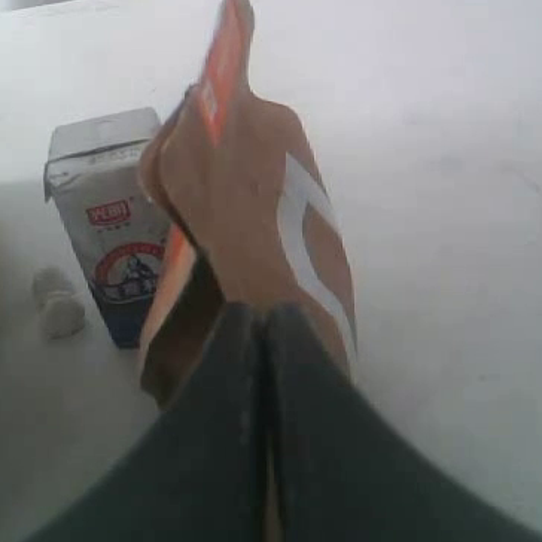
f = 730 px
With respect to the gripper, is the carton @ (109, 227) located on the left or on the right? left
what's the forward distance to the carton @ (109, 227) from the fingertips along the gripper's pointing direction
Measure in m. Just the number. 0.176
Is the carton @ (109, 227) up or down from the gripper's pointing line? down
